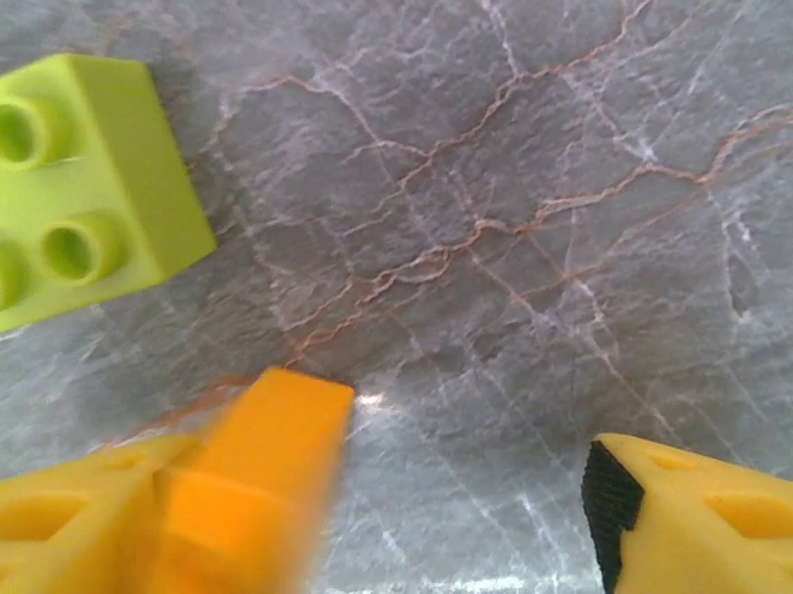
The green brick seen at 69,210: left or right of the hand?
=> Left, no doubt.
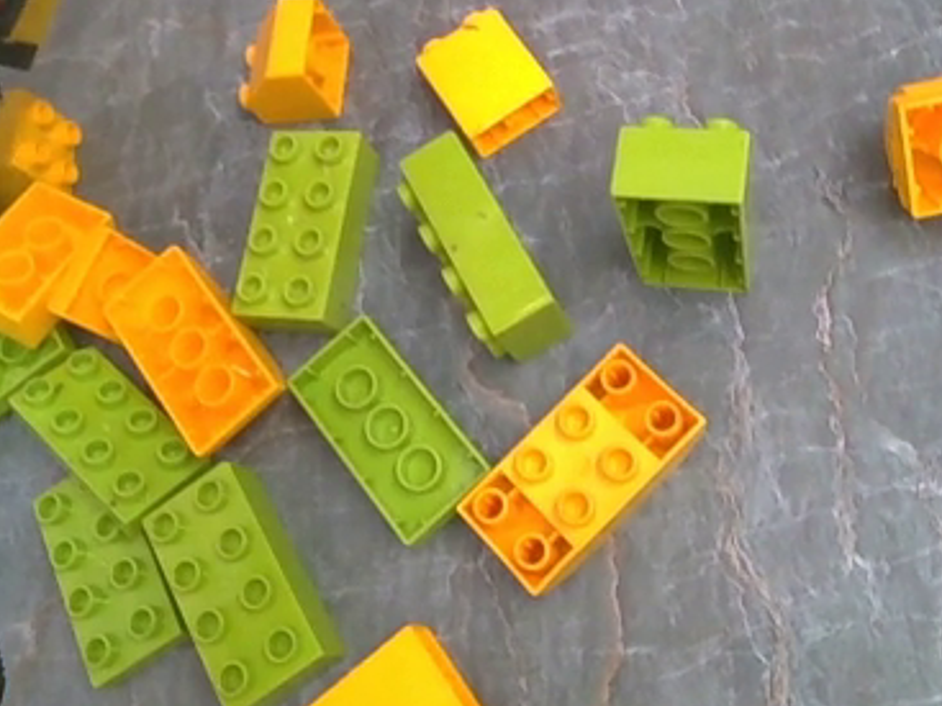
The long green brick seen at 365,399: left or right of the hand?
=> Left, no doubt.
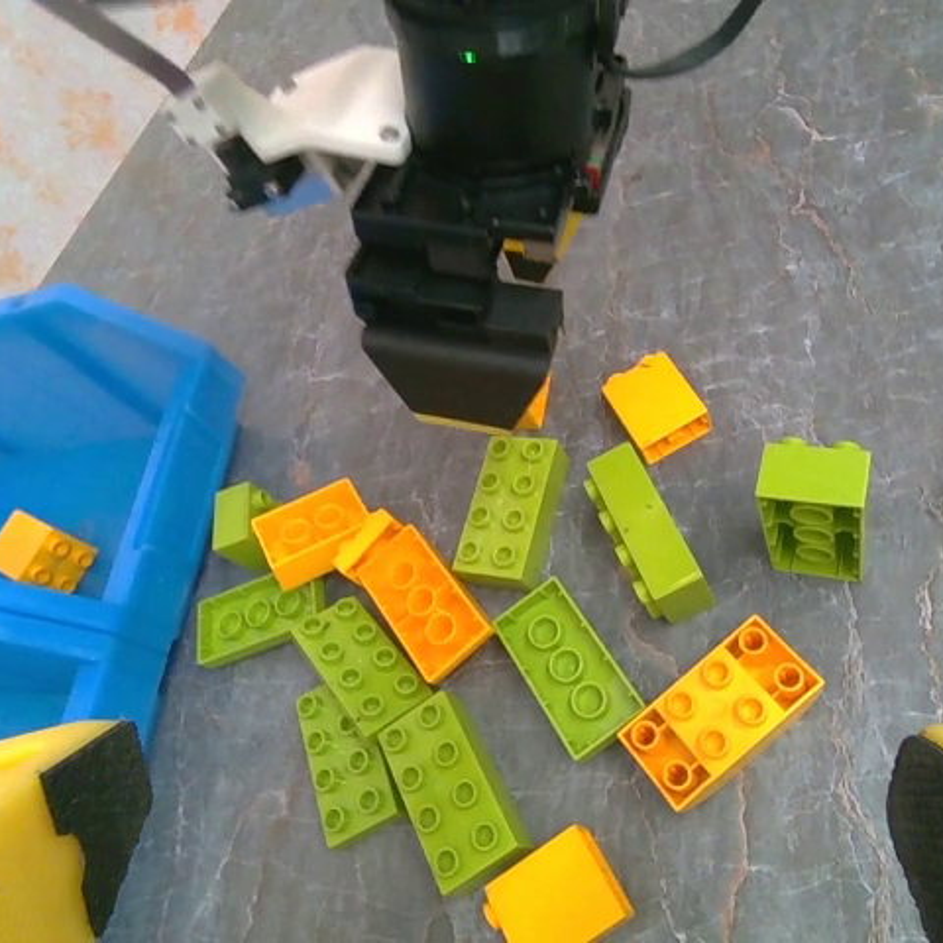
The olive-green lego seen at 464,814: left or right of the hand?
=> Left, no doubt.
